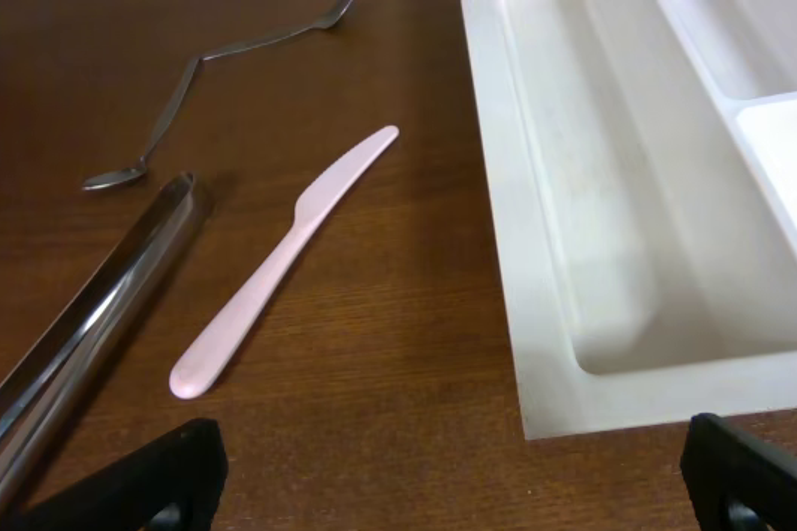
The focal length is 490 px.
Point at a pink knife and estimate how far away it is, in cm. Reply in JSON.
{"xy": [195, 373], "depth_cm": 21.5}
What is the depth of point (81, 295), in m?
0.227
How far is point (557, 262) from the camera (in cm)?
21.7
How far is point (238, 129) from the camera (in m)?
0.305
